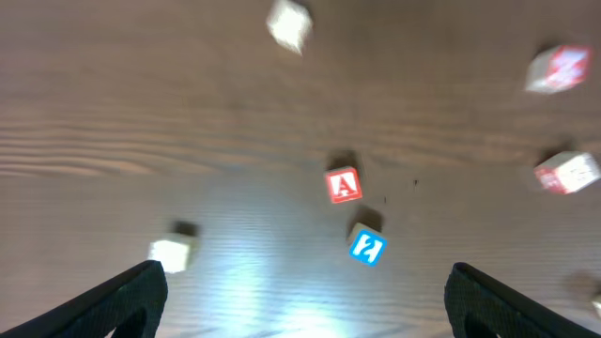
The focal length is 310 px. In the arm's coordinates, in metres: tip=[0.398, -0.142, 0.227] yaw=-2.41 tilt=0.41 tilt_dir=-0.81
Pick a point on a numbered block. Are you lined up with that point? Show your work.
Numbered block: pixel (566, 173)
Spot straight below the gripper: (305, 189)
Error right in the image ≈ 0.257 m
Error up in the image ≈ 0.021 m
Image right, in the arm's axes = (cos(yaw), sin(yaw)) = (cos(-2.41), sin(-2.41)) = (-0.744, -0.668)
Image up, in the arm's axes = (-sin(yaw), cos(yaw)) = (0.668, -0.744)
Move = error right × image right + error up × image up = 0.257 × (-0.744, -0.668) + 0.021 × (0.668, -0.744) = (-0.177, -0.187) m
Goal = tip + move = (0.398, -0.142) + (-0.177, -0.187) = (0.221, -0.329) m
Distance to move = √((-0.177)² + (-0.187)²) = 0.257 m
Lined up (within 0.02 m)? 0.257 ≥ 0.02, so no
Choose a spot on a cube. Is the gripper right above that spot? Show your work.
Cube: pixel (558, 69)
Spot straight below the gripper: (305, 189)
Error right in the image ≈ 0.241 m
Error up in the image ≈ 0.120 m
Image right, in the arm's axes = (cos(yaw), sin(yaw)) = (cos(-2.41), sin(-2.41)) = (-0.744, -0.668)
Image up, in the arm's axes = (-sin(yaw), cos(yaw)) = (0.668, -0.744)
Move = error right × image right + error up × image up = 0.241 × (-0.744, -0.668) + 0.120 × (0.668, -0.744) = (-0.099, -0.250) m
Goal = tip + move = (0.398, -0.142) + (-0.099, -0.250) = (0.299, -0.392) m
Distance to move = √((-0.099)² + (-0.250)²) = 0.269 m
Lined up (within 0.02 m)? 0.269 ≥ 0.02, so no
